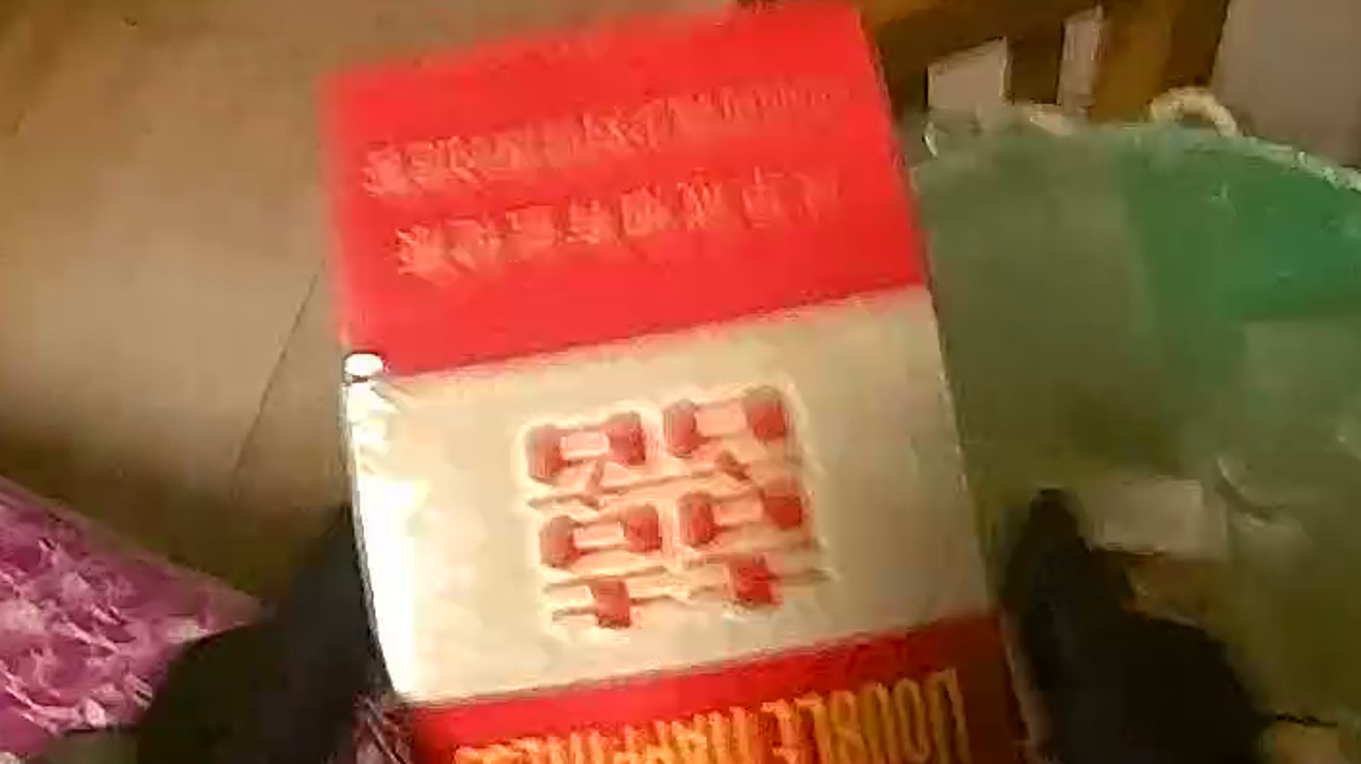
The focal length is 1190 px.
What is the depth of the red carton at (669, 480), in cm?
10.9
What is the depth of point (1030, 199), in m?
0.28
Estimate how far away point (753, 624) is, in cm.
10.0
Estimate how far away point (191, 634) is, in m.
0.26
